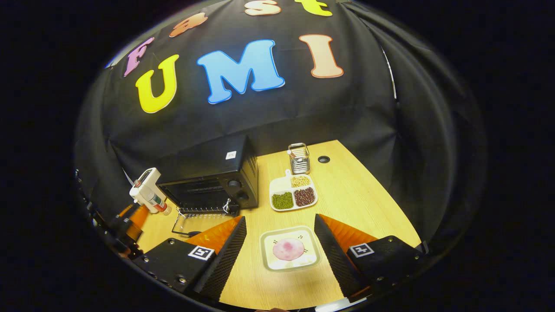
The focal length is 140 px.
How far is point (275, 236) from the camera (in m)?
0.337
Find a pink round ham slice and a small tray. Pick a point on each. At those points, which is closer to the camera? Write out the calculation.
Pink round ham slice: at (288, 247), depth: about 29.6 cm
Small tray: at (280, 184), depth: about 51.2 cm
Depths: 29.6 < 51.2
Closer to the camera: pink round ham slice
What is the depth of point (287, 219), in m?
0.388
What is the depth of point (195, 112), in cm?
50.6
